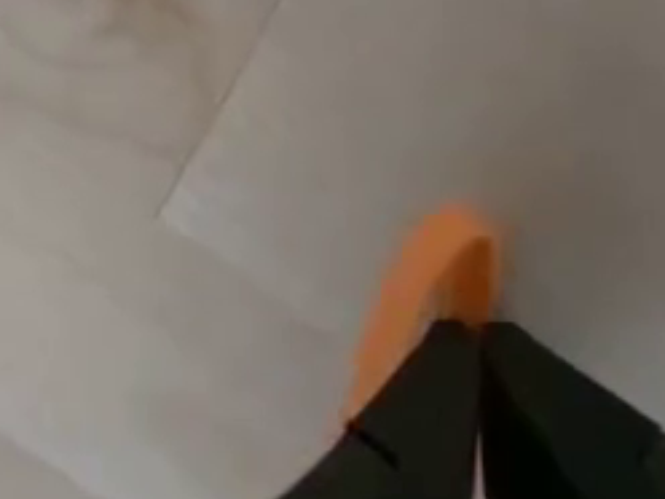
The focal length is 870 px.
What's the z-distance of the spot at (140, 414) from the camera?

0.127 metres.

Say how far the spot at (248, 360) is from the spot at (140, 414).

0.020 metres.

What is the distance between the camera and the spot at (500, 143)?

0.096 metres.

Find which of the spot at (248, 360) and the spot at (634, 430) lies farther from the camera.

The spot at (248, 360).

For this image, is the spot at (341, 350) less than 0.076 metres away from the camera? Yes or no?

No.

What distance separates the spot at (221, 52) from the camera?

0.101 metres.

Along the viewing direction, how far away is the spot at (497, 347)?

0.097 metres.

